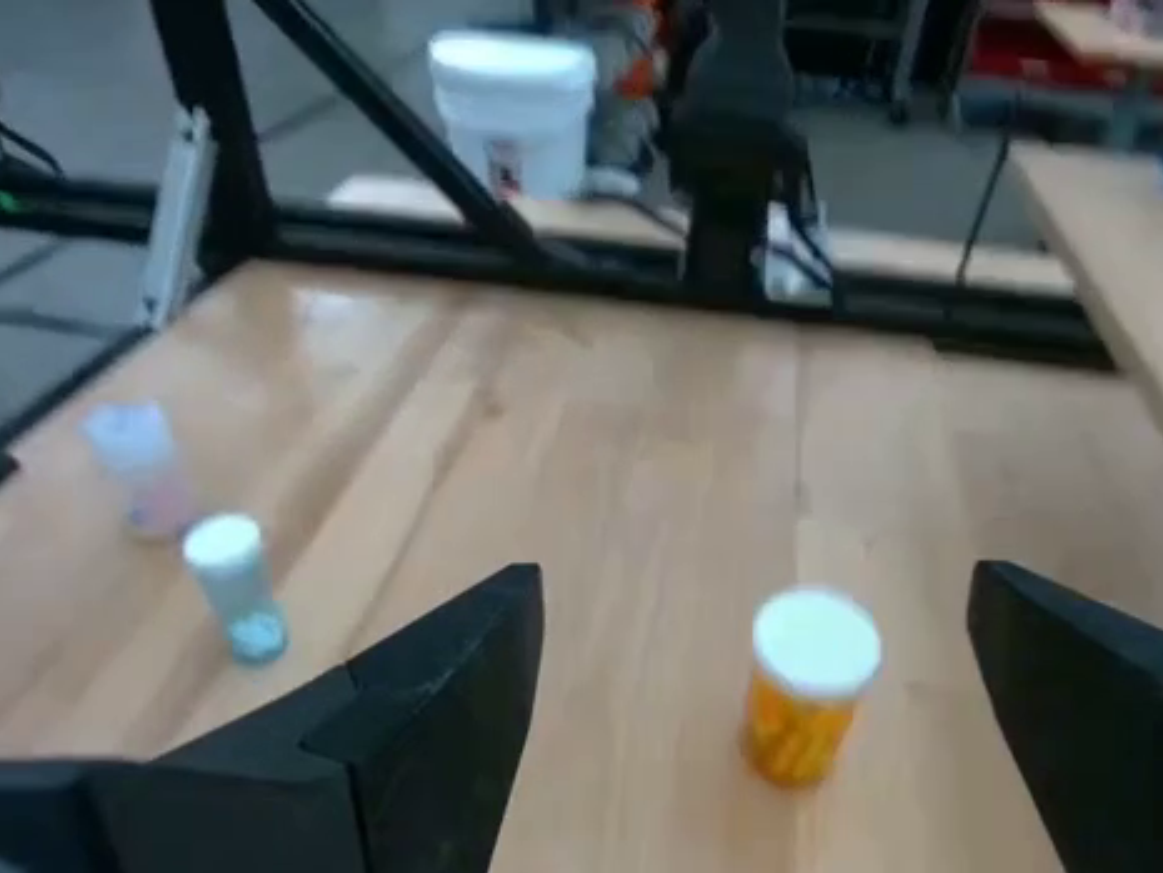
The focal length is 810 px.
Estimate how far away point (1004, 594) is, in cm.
9.7
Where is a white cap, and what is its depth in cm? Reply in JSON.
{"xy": [814, 634], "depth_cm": 28.2}
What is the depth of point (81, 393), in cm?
46.6
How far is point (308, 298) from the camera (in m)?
0.574
